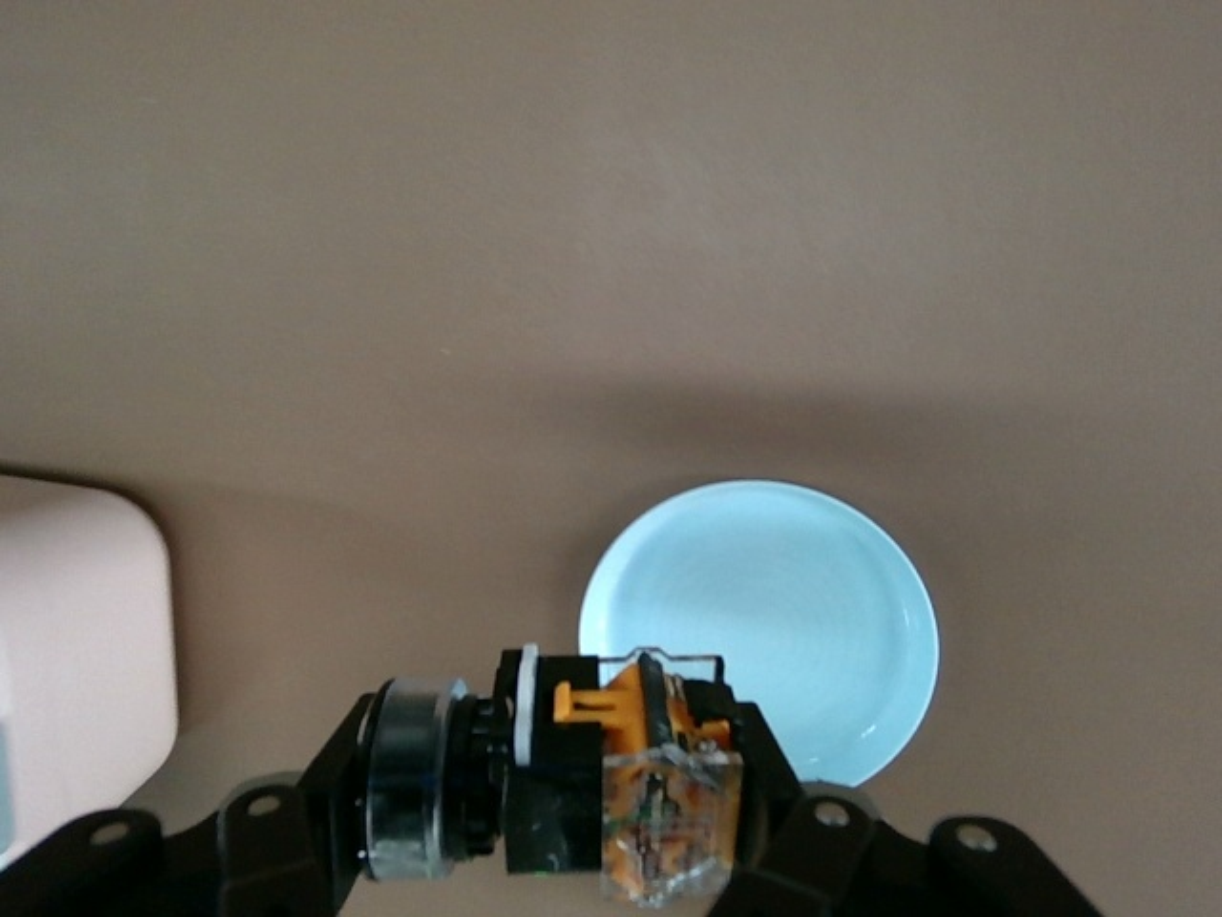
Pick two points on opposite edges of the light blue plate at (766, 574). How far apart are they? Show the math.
Physical span ≈ 17.8 cm
Edges: (628, 528), (929, 701)
Apparent span = √((929 − 628)² + (701 − 528)²) = 347 px
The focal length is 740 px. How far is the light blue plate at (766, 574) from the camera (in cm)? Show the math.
Distance from the camera = focal length × physical span / apparent span = 740 × 17.8 / 347 = 38.0 cm
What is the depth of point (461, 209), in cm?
38.3
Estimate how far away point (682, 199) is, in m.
0.365
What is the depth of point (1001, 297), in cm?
35.0
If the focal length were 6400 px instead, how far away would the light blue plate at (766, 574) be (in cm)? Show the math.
Distance from the camera = focal length × physical span / apparent span = 6400 × 17.8 / 347 = 328.3 cm
